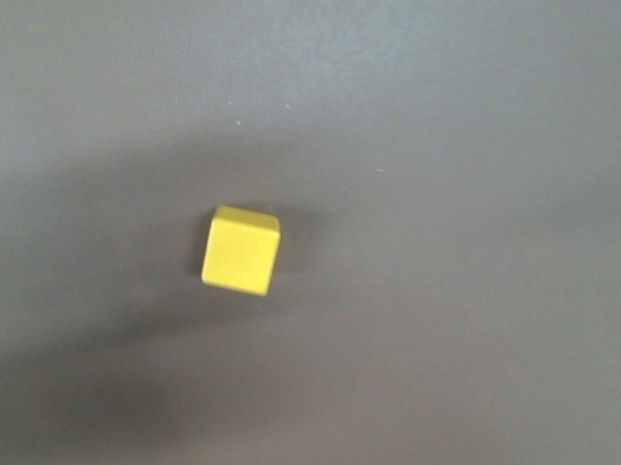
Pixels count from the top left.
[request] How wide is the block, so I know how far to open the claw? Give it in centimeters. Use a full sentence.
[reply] The block measures 5.3 centimeters across.
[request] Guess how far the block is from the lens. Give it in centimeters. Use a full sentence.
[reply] Relative to the camera, the block sits at a depth of 36.8 centimeters.
